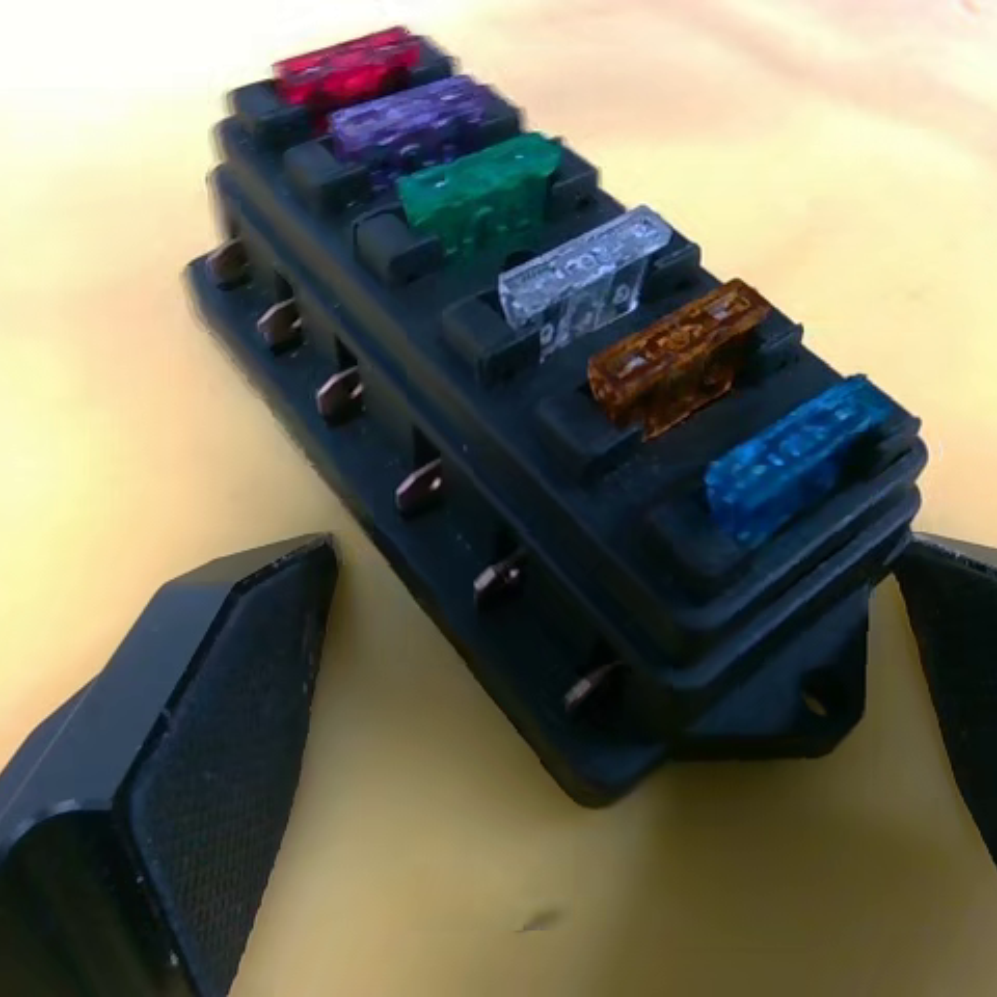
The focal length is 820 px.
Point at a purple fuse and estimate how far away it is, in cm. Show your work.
Location: (403, 133)
Opposite edges: (339, 155), (486, 111)
Size in the image = sqrt((486 - 339)^2 + (155 - 111)^2) = 153 px
Physical size ≈ 1.9 cm
Depth = focal length * physical size / size in the image = 820 * 1.9 / 153 = 10.2 cm
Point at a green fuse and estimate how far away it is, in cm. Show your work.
Location: (478, 198)
Opposite edges: (409, 225), (548, 175)
Size in the image = sqrt((548 - 409)^2 + (225 - 175)^2) = 148 px
Physical size ≈ 1.8 cm
Depth = focal length * physical size / size in the image = 820 * 1.8 / 148 = 10.0 cm
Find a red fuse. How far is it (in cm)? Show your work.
Location: (366, 67)
Opposite edges: (278, 94), (417, 52)
Size in the image = sqrt((417 - 278)^2 + (94 - 52)^2) = 145 px
Physical size ≈ 2.0 cm
Depth = focal length * physical size / size in the image = 820 * 2.0 / 145 = 11.3 cm
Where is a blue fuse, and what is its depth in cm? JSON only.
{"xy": [777, 472], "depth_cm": 7.2}
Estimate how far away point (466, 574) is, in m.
0.089
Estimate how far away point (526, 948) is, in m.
0.079
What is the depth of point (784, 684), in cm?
8.5
